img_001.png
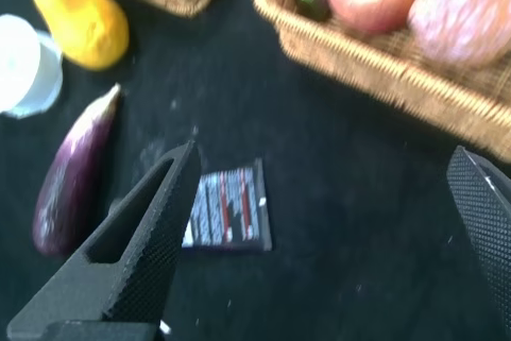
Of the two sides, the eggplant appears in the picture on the left.
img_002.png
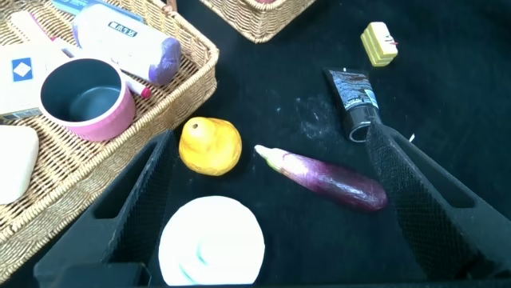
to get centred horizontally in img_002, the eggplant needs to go left.
